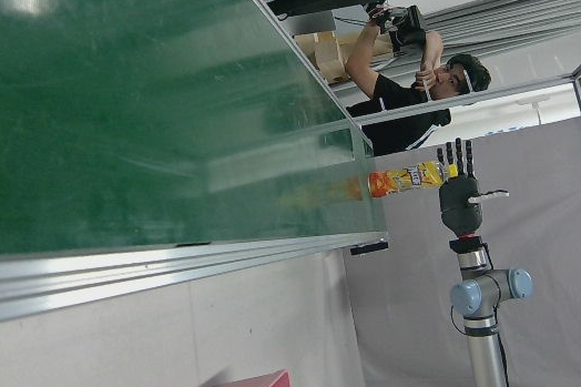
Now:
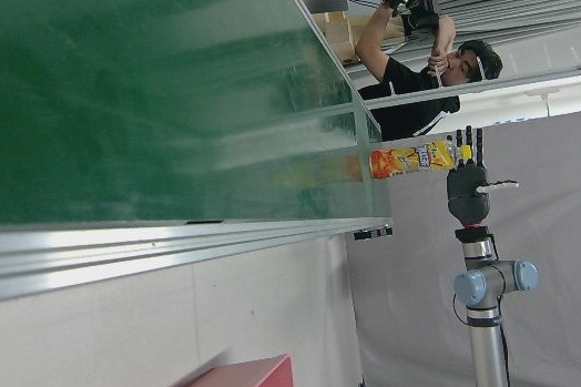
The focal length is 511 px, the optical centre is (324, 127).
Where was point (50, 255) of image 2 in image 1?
[50, 280]
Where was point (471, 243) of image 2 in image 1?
[466, 253]
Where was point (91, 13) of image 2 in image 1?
[83, 53]
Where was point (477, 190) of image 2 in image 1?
[469, 200]
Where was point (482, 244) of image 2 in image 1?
[477, 254]
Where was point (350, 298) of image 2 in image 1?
[350, 314]
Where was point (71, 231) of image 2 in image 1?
[70, 255]
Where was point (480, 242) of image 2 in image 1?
[475, 252]
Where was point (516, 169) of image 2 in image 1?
[507, 178]
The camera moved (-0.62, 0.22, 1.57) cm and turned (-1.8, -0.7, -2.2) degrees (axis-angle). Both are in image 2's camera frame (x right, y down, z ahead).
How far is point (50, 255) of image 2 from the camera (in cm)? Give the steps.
Match in image 1: (50, 280)
Lens distortion: small
Corrected for the turn = (50, 280) rotated by (1.8, 0.7, 2.2) degrees = (55, 251)
Parallax in x = 55 − 50 = 5 px, too small to triangulate
Estimated depth ≈ 15.7 cm
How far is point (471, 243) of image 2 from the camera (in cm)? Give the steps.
Match in image 1: (466, 253)
Lens distortion: small
Corrected for the turn = (466, 253) rotated by (1.8, 0.7, 2.2) degrees = (467, 242)
Parallax in x = 467 − 471 = -4 px, too small to triangulate
Estimated depth ≈ 134.0 cm
